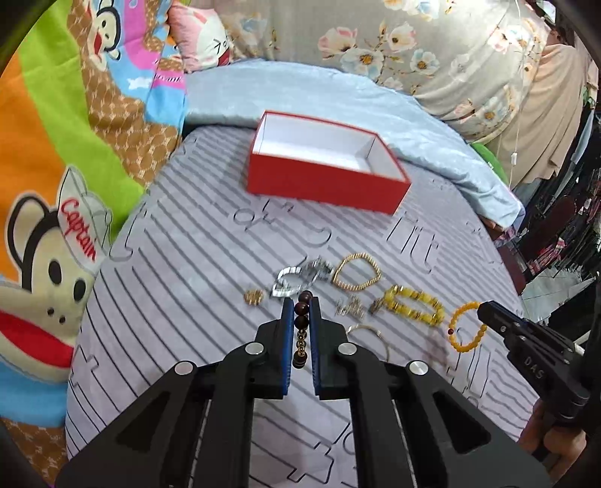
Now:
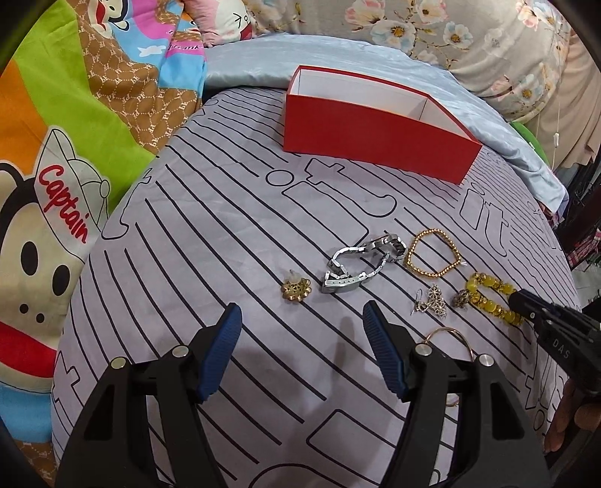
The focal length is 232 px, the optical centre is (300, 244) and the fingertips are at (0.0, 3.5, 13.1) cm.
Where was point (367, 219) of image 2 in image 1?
[306, 247]
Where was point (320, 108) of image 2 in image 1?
[276, 164]
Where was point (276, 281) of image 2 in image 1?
[240, 291]
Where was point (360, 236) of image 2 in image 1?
[300, 260]
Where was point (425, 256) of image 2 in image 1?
[350, 274]
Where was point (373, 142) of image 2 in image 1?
[317, 187]
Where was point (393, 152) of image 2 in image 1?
[334, 194]
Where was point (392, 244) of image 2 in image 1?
[322, 266]
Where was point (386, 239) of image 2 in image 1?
[317, 263]
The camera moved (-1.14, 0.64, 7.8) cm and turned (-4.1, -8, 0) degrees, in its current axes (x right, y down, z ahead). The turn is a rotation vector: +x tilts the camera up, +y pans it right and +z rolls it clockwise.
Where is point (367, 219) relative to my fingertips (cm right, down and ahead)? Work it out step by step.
Match in image 1: (306, 247)
Lens distortion: too large to triangulate
Estimated depth ≈ 18.8 cm
Right of the camera ≈ 5.6 cm
Down from the camera ≈ -2.1 cm
From the fingertips = (right, down, depth) - fingertips = (5.6, -2.1, 18.8) - (0.0, 3.5, 13.1) = (5.6, -5.6, 5.7) cm
If I closed now, would that point be between the fingertips? no
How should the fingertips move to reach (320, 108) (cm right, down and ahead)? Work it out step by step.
Match in image 1: (276, 164)
Lens distortion: too large to triangulate
Estimated depth ≈ 18.8 cm
Right of the camera ≈ 1.8 cm
Down from the camera ≈ -12.6 cm
From the fingertips = (right, down, depth) - fingertips = (1.8, -12.6, 18.8) - (0.0, 3.5, 13.1) = (1.8, -16.1, 5.7) cm
If I closed now, would that point be between the fingertips? no
